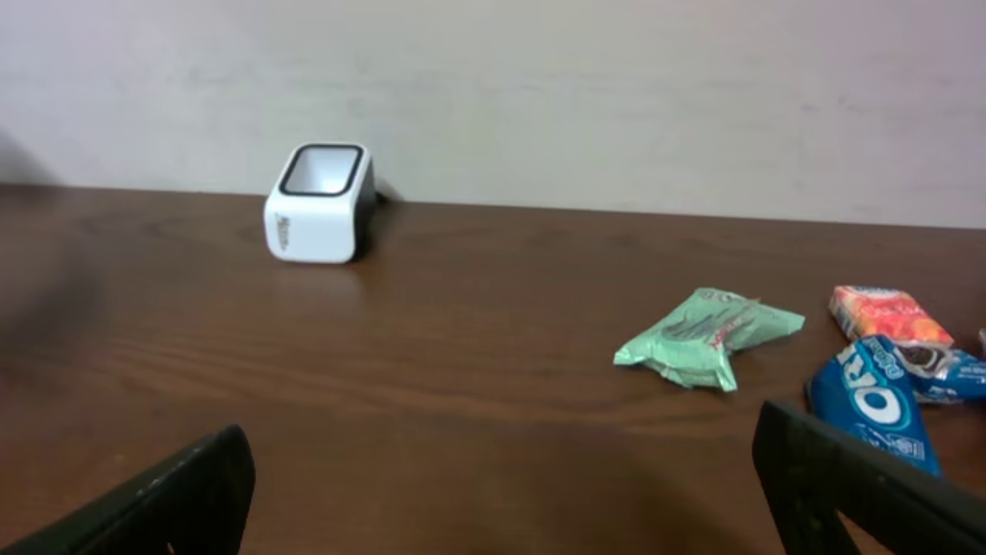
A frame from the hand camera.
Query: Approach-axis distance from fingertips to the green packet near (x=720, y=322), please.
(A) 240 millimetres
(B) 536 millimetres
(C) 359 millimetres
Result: (A) 240 millimetres
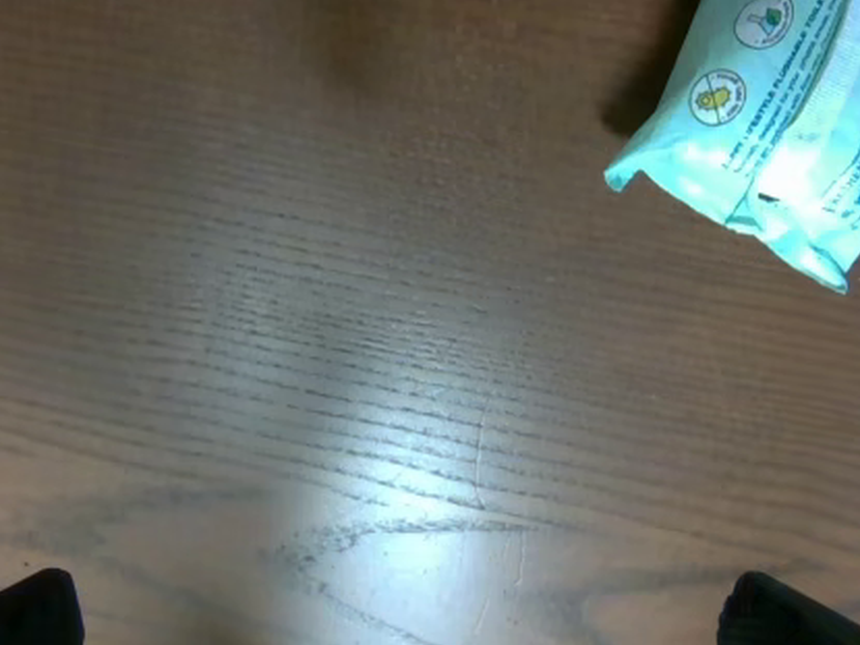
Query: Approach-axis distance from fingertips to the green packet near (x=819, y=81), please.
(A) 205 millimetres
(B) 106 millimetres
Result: (B) 106 millimetres
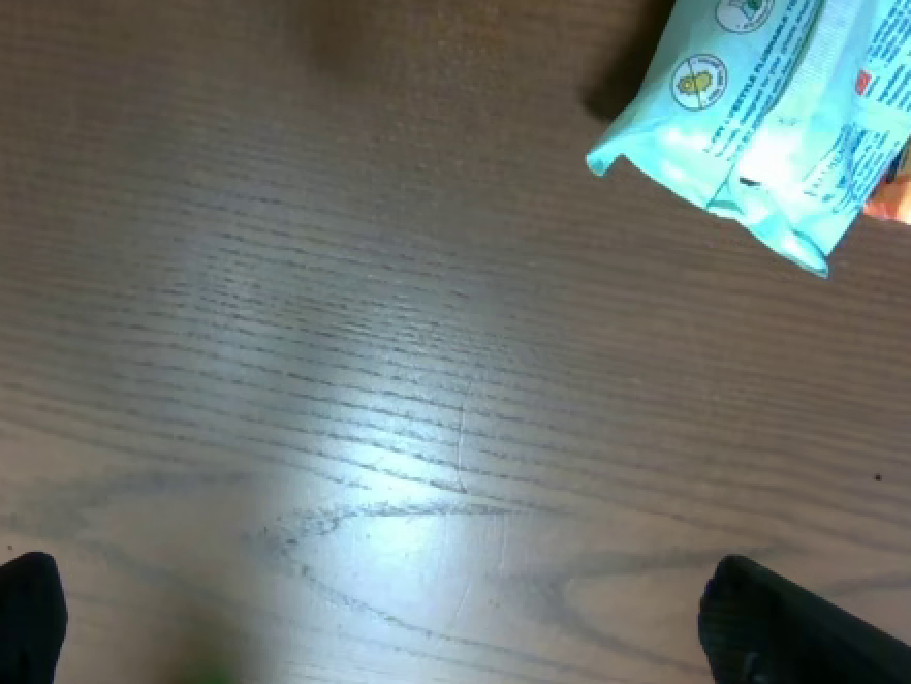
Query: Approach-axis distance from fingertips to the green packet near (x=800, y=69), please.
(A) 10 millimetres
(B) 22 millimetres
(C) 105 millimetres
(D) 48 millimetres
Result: (C) 105 millimetres
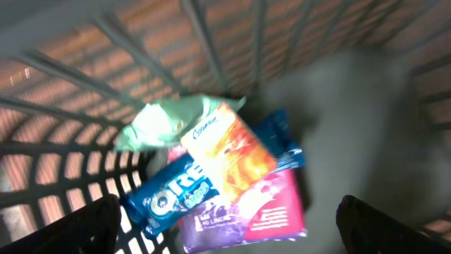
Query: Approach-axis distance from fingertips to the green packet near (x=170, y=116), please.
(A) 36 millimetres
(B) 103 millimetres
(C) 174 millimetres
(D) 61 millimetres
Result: (B) 103 millimetres
